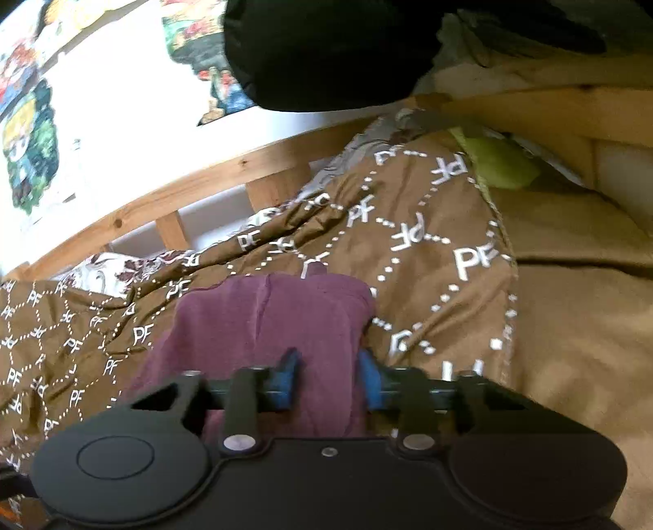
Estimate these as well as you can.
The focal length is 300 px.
range to the plain brown sheet at <571, 326>: 11.5 cm
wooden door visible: False
the spot at <199, 123> or the spot at <488, 283> in front: The spot at <488, 283>
